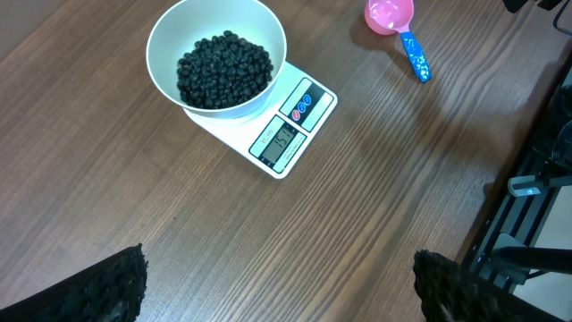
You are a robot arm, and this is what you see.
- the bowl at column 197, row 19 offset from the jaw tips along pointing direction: 36 centimetres
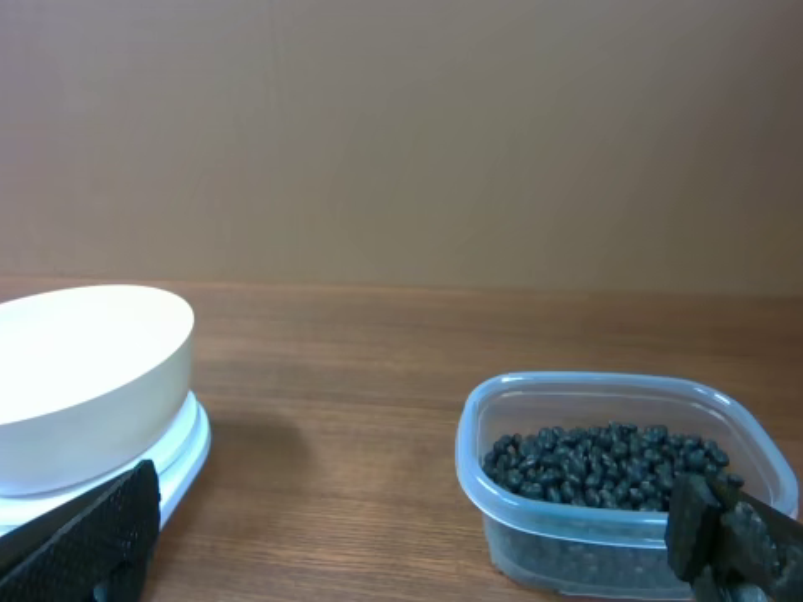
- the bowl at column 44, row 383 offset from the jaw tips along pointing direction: 25 centimetres
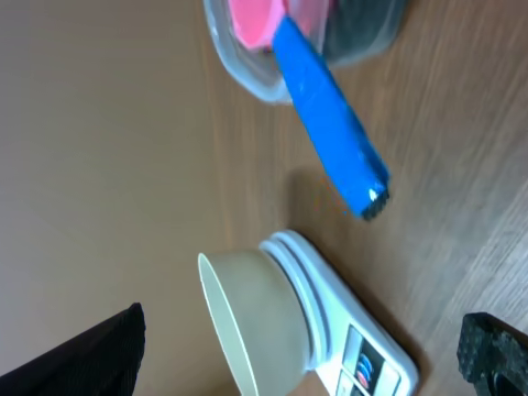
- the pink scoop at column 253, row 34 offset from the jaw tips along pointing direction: 11 centimetres
